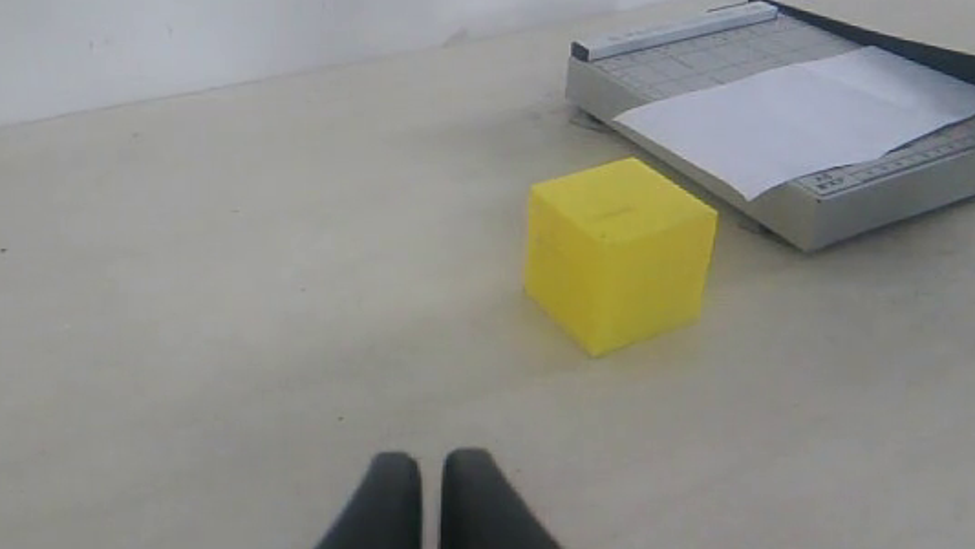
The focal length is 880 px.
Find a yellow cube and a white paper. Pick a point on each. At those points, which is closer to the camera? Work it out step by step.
Yellow cube: at (617, 240), depth ≈ 36.8 cm
White paper: at (776, 127), depth ≈ 49.9 cm
Comparison: 36.8 < 49.9
Closer to the camera: yellow cube
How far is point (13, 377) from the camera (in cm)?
39.4
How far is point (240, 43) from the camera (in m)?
0.641
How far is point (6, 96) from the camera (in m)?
0.595
